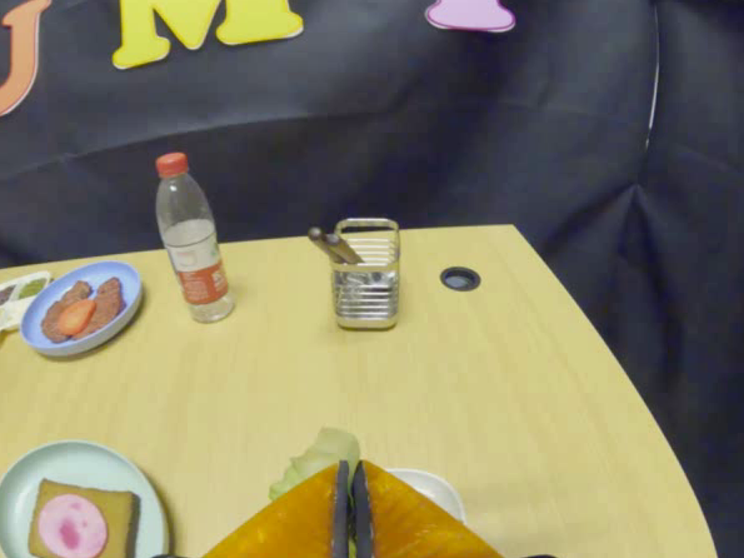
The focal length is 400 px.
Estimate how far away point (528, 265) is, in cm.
55.8
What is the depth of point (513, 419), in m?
0.35
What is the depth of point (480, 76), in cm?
61.2
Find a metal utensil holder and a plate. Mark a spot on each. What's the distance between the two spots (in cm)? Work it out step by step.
Metal utensil holder: at (361, 280), depth: about 45.9 cm
Plate: at (78, 462), depth: about 27.6 cm
Gap in the image plane: about 33.5 cm
Depth gap = 45.9 - 27.6 = 18.3 cm
Straight-line distance = sqrt(gap in the image plane^2 + depth gap^2) = sqrt(33.5^2 + 18.3^2) = 38.2 cm
